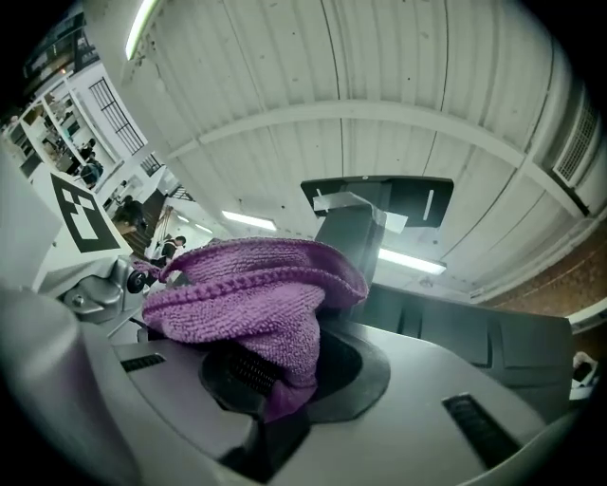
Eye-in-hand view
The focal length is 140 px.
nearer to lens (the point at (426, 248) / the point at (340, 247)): The point at (340, 247).
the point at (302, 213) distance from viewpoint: 209 cm.
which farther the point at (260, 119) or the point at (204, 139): The point at (204, 139).
